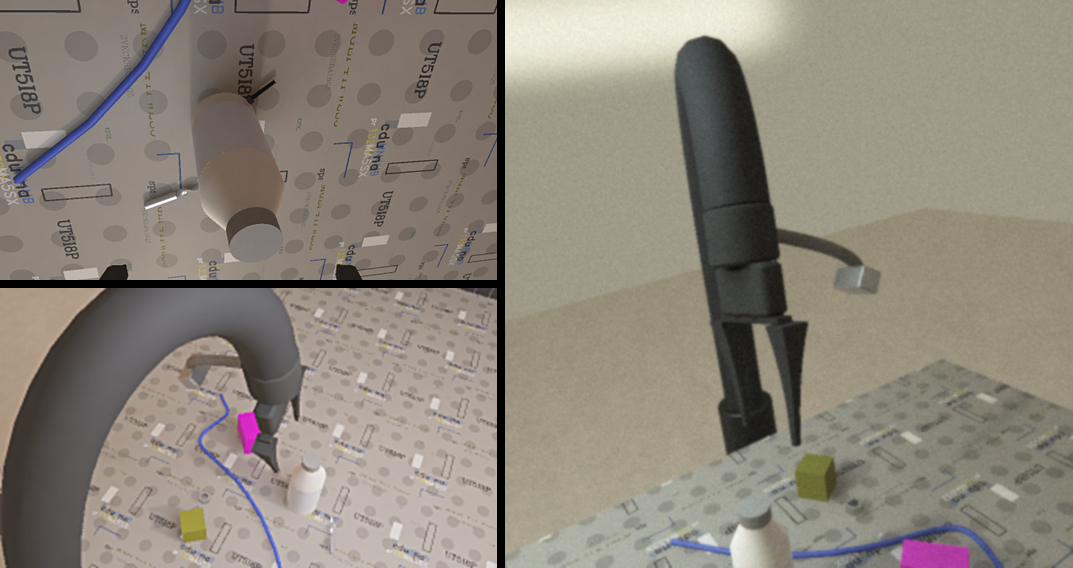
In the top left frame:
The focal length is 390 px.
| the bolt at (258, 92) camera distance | 30.9cm |
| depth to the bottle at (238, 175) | 22.8cm |
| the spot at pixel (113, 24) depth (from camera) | 26.6cm |
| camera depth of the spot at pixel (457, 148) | 39.1cm |
